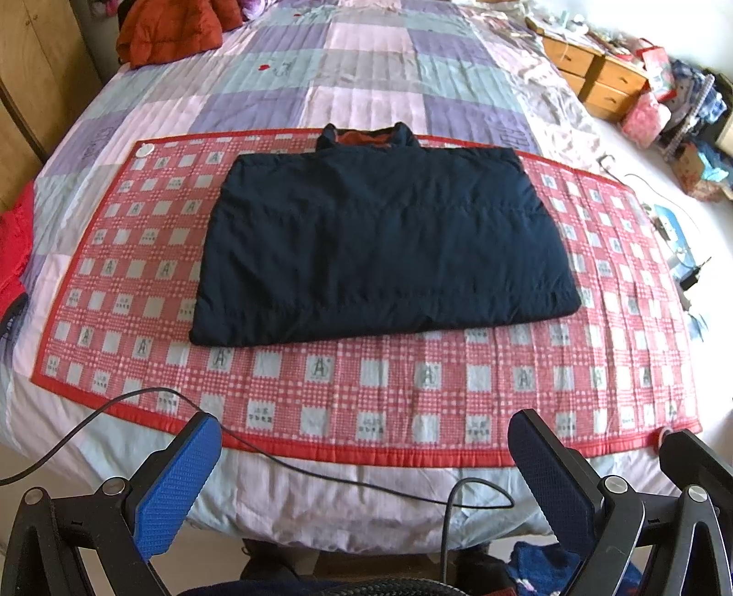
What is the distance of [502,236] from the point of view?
0.41 meters

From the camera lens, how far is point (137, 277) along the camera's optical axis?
0.43m

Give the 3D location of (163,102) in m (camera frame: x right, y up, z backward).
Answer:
(-0.633, 0.632, -0.658)

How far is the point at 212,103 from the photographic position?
0.63 m

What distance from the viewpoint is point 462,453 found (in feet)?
1.16

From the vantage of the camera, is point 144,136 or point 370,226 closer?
point 370,226

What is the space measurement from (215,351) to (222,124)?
0.54m

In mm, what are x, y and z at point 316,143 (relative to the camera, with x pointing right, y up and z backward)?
(-94, 304, -521)

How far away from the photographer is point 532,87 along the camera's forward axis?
721 millimetres

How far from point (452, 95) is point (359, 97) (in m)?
0.24

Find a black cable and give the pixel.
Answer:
(283,464)

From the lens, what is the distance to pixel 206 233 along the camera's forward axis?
437 millimetres

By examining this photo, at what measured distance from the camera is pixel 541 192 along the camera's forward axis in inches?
20.45

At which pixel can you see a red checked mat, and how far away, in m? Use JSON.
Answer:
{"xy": [366, 394], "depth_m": 0.383}

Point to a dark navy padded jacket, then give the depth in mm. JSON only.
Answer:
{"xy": [385, 247], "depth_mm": 402}

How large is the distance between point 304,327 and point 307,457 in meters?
0.16

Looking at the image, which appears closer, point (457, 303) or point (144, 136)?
point (457, 303)

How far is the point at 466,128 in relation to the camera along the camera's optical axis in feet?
1.92

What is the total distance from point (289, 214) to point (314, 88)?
47.5cm
